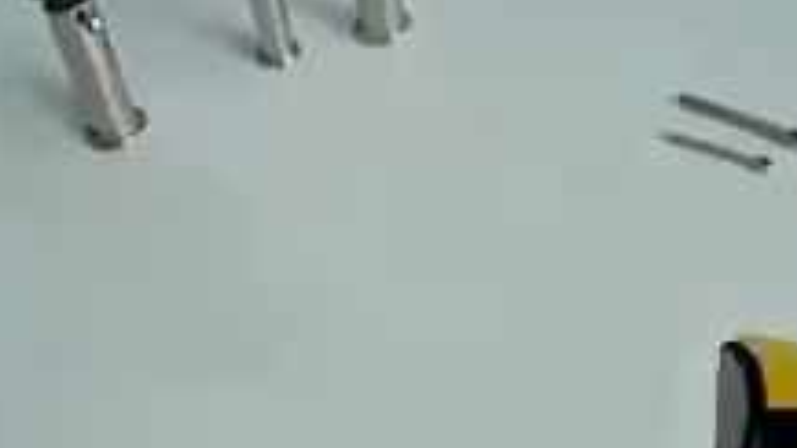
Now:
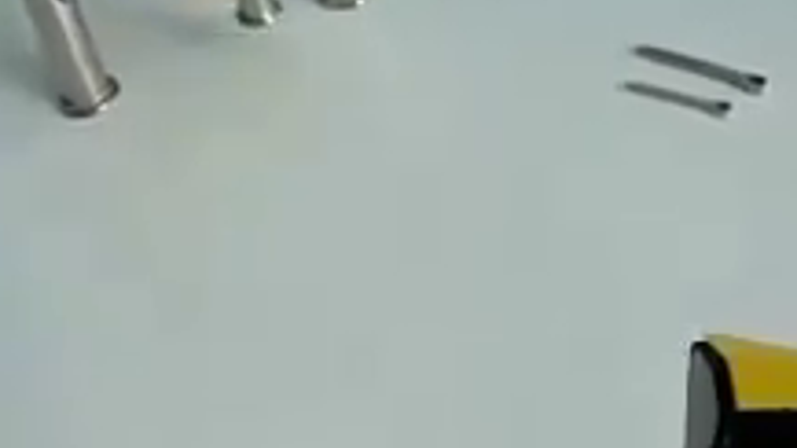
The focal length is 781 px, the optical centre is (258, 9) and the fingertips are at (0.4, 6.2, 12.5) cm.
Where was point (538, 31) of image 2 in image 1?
[576, 74]
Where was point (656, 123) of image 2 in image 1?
[694, 176]
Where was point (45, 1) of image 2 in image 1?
[74, 31]
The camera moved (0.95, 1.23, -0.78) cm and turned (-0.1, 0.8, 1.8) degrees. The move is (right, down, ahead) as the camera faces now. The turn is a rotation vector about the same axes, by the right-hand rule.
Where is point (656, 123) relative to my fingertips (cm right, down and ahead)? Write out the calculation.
Same point in image 1: (694, 176)
Lens distortion: too large to triangulate
Estimated depth ≈ 23.9 cm
Right of the camera ≈ 13.5 cm
Down from the camera ≈ 3.9 cm
From the fingertips = (right, down, depth) − fingertips = (13.5, 3.9, 23.9) − (0.4, 6.2, 12.5) = (13.1, -2.3, 11.4) cm
Between the fingers? no
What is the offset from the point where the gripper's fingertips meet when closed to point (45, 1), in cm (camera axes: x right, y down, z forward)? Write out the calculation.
Same point in image 1: (74, 31)
Lens distortion: small
Corrected for the turn = (74, 31) rotated by (0.1, -0.8, -1.8) degrees = (63, 36)
Shift in y = 36 − 1 = 35 px
Pixels from centre = 36 − 9 = 27 px
Depth = (focal length × move down − pixels from centre × move ahead) ÷ shift = (781 × 1.23 − 27 × (-0.78)) ÷ 35 = (960.63 − (-21.06)) ÷ 35 = 981.69 ÷ 35 = 28.0 cm
Right of the camera ≈ -7.9 cm
Down from the camera ≈ -0.3 cm
From the fingertips = (right, down, depth) − fingertips = (-7.9, -0.3, 28.0) − (0.4, 6.2, 12.5) = (-8.3, -6.5, 15.5) cm
Between the fingers? no
